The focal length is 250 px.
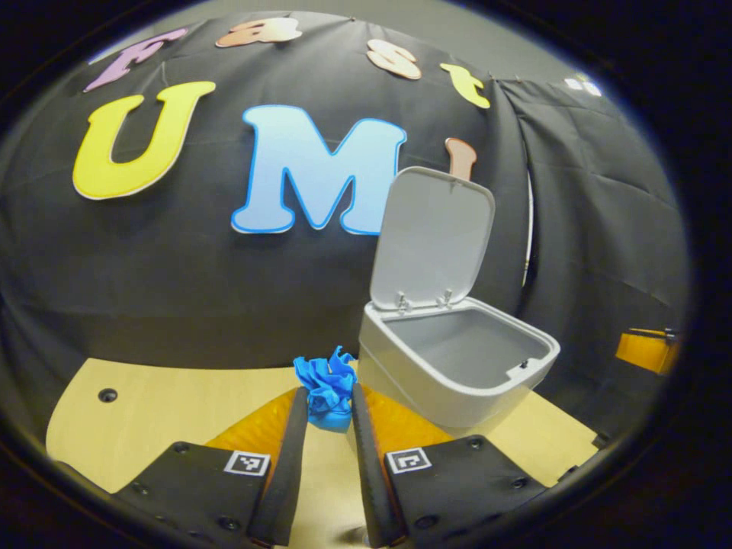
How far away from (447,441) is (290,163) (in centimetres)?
49.0

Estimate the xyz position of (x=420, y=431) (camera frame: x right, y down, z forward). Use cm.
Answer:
(2.8, 7.8, 8.7)

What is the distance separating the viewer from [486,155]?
23.12 inches

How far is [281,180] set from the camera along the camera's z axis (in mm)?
412

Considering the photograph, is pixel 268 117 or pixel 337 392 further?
pixel 268 117

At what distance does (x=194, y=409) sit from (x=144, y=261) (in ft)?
1.19

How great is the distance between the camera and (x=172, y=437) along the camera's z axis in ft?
0.77

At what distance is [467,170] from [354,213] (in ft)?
1.13

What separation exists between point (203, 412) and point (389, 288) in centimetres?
44.9

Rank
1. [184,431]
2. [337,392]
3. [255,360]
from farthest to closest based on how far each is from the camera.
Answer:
[255,360] > [184,431] > [337,392]

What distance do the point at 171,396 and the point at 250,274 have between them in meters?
0.37

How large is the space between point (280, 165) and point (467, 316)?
1.517 ft

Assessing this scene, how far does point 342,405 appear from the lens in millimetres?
132

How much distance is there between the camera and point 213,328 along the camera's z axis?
44.0cm

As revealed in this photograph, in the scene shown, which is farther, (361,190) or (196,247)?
(361,190)

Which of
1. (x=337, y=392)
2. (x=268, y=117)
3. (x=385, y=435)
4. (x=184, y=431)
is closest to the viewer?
(x=385, y=435)

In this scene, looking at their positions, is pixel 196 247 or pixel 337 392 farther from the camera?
pixel 196 247

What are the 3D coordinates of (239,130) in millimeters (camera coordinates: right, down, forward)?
(-231, -331, 354)

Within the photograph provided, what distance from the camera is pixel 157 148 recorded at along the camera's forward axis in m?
0.27

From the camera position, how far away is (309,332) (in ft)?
1.81

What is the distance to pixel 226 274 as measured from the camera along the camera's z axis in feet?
1.40

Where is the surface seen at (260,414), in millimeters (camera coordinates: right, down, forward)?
(-51, 82, 97)

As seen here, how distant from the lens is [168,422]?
0.872 feet
